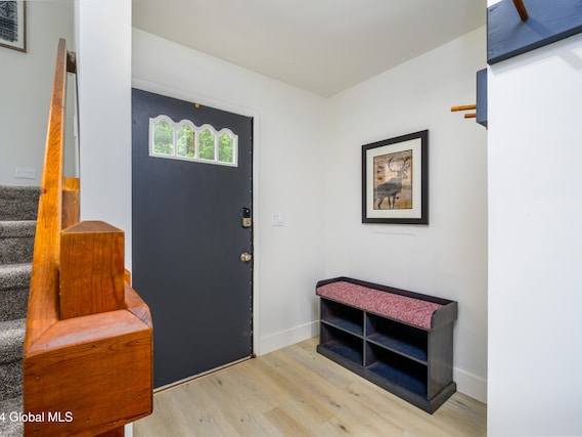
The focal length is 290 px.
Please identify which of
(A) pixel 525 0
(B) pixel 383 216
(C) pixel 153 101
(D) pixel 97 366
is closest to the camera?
(D) pixel 97 366

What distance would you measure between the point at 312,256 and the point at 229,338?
1091 millimetres

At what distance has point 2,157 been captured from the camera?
7.75 feet

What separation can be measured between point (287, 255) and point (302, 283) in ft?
1.13

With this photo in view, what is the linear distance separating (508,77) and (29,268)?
1.83m

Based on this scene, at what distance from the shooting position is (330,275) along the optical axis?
3001mm

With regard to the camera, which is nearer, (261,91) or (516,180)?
(516,180)

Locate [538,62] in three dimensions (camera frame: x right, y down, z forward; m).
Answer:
(0.69, -0.43, 0.80)

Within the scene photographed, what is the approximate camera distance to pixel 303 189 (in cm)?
285

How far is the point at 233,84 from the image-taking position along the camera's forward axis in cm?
240

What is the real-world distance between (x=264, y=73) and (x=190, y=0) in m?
0.92

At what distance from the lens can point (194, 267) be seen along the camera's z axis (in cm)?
218

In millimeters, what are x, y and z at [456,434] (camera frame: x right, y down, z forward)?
(924, 1203, 1597)

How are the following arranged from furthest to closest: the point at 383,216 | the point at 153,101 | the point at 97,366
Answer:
the point at 383,216 > the point at 153,101 > the point at 97,366

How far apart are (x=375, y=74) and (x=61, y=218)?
2.60m

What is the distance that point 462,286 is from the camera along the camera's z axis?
1.99m

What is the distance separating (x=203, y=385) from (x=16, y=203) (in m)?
1.64

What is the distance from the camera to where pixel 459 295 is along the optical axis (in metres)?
2.00

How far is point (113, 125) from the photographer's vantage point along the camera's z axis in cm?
120

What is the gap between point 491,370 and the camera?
90cm

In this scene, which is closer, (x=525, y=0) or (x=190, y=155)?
(x=525, y=0)

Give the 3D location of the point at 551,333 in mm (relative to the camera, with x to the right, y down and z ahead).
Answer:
(708, 311, 774)

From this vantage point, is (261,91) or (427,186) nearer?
(427,186)
